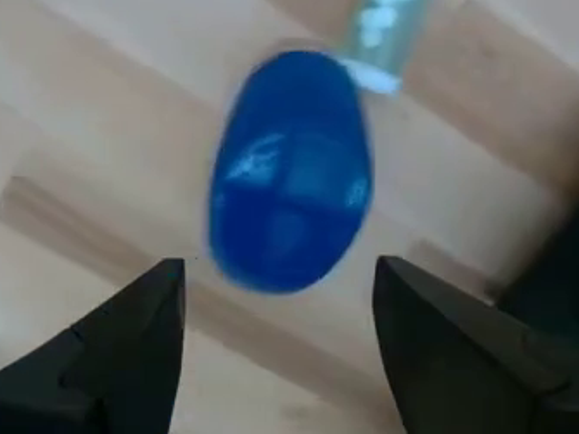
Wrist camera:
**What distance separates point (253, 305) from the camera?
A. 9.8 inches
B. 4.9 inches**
A

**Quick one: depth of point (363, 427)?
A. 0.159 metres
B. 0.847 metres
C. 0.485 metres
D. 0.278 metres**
D

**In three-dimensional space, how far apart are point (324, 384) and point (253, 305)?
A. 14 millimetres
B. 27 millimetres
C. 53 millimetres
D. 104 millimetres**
C

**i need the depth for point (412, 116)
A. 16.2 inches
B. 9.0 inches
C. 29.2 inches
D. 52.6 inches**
B

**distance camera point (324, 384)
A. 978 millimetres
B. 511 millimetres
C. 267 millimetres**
C

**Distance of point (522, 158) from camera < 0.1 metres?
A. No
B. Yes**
A

